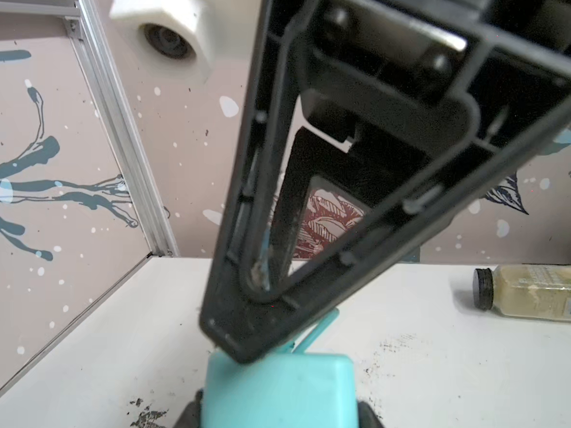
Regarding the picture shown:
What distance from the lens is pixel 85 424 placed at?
32.4cm

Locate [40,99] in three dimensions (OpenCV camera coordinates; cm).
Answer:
(-37.1, -16.1, 49.0)

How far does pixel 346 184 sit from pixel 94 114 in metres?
0.593

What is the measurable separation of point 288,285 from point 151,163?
2.063 feet

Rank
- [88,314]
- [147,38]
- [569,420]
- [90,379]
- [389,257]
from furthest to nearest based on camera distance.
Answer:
[88,314]
[90,379]
[569,420]
[147,38]
[389,257]

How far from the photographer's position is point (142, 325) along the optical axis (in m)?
0.452

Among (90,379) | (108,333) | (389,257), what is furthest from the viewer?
(108,333)

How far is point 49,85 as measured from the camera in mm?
502

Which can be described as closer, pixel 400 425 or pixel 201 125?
pixel 400 425

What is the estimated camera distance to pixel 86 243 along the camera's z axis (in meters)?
0.550

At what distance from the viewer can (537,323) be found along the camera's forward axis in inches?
13.75

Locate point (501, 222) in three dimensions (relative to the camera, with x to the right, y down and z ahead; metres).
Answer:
(0.319, 0.013, 0.494)

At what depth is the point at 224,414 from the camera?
0.079m

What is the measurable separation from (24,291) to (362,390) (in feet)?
1.560

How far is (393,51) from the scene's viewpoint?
70 mm

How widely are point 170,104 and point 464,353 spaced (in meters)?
0.540

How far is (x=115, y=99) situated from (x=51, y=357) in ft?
1.315

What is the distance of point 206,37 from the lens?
12.1 centimetres

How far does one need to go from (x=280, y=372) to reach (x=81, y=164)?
0.590 metres

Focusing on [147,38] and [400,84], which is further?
[147,38]

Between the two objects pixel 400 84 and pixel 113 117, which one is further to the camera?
pixel 113 117

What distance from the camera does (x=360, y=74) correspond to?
7.3 cm

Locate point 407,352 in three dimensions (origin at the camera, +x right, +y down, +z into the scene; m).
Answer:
(0.128, 0.137, 0.343)
